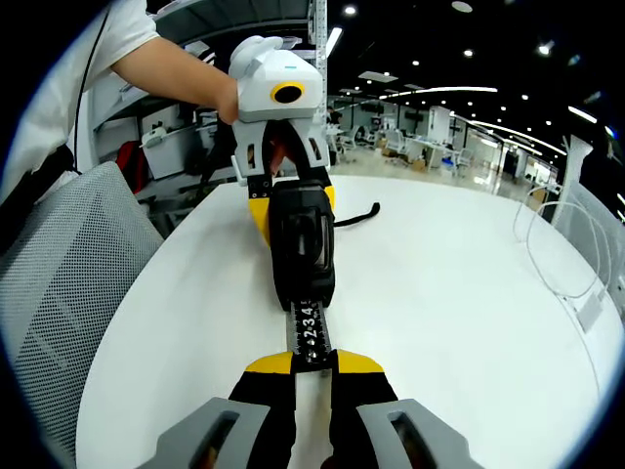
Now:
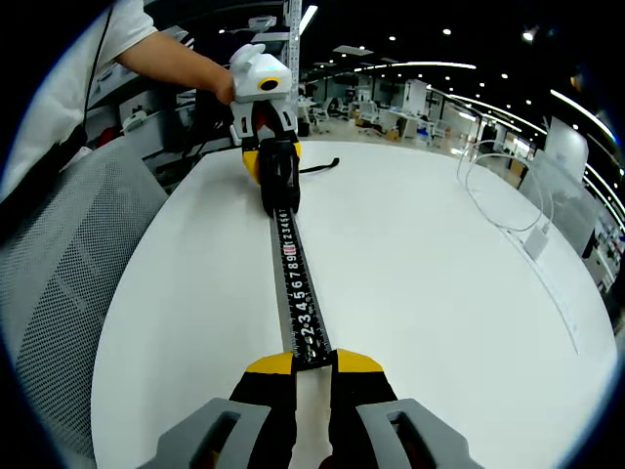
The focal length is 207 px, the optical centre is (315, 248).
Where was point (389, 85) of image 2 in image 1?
[413, 113]
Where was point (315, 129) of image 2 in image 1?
[342, 158]
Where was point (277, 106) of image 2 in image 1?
[301, 129]
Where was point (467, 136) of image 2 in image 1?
[490, 163]
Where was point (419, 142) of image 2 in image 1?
[444, 171]
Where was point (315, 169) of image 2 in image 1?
[353, 221]
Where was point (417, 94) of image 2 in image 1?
[441, 121]
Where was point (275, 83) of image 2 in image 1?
[298, 92]
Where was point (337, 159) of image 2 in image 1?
[377, 205]
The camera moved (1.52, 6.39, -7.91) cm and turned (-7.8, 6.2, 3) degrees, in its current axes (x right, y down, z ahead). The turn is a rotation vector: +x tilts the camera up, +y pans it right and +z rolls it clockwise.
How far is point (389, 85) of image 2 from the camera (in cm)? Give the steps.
Same point in image 1: (413, 113)
Lens distortion: too large to triangulate
Estimated depth ≈ 390.4 cm
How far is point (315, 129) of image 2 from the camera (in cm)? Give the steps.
Same point in image 1: (342, 158)
Lens distortion: too large to triangulate
Estimated depth ≈ 351.1 cm
